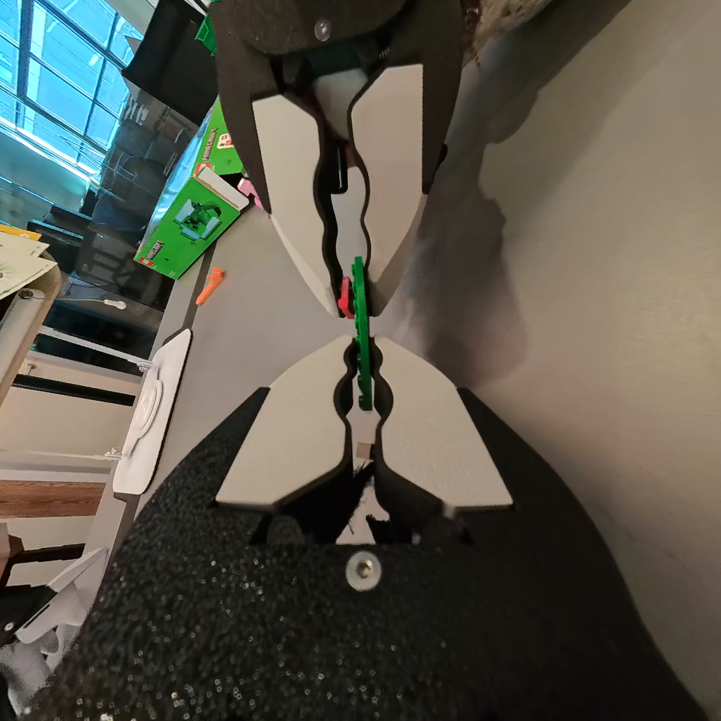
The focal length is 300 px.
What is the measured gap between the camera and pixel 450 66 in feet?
0.342

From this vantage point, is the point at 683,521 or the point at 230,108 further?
the point at 230,108

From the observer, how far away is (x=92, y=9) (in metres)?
3.102

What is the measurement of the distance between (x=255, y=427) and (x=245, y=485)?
0.018 metres

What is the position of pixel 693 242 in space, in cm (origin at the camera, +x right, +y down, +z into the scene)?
(11.3, -4.0, 10.2)

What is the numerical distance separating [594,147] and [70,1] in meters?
5.511

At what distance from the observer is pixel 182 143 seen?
336.6 cm

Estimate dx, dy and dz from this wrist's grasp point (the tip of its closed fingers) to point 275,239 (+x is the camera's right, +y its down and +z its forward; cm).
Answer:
(-9.7, -12.9, 20.0)

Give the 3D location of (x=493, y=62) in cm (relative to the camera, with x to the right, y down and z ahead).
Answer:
(8.7, -19.4, 19.6)

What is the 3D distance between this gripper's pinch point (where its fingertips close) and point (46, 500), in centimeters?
254.0

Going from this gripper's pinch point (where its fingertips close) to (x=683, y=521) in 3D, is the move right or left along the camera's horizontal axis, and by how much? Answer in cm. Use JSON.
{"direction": "right", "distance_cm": 9.0}

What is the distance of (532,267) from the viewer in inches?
5.39

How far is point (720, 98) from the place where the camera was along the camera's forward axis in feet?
0.361

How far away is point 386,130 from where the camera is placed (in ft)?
0.372

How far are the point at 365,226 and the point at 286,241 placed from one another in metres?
0.037

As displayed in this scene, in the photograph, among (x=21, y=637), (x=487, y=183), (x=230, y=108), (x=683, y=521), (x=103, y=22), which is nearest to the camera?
(x=683, y=521)

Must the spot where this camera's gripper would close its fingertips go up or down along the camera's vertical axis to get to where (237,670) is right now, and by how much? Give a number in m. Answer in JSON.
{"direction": "down", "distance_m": 0.050}

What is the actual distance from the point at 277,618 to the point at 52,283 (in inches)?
19.98

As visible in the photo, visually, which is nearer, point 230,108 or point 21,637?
point 230,108

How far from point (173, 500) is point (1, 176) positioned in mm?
6205

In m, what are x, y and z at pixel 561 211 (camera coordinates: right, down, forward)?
(0.090, -0.067, 0.136)

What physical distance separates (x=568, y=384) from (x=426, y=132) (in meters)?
0.108

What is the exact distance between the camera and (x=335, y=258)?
14.2cm

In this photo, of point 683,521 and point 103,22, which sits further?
point 103,22

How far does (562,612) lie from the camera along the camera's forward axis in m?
0.045

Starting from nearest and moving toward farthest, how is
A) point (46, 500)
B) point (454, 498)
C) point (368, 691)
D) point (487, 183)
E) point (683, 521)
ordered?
point (368, 691)
point (454, 498)
point (683, 521)
point (487, 183)
point (46, 500)

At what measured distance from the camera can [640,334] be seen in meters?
0.104
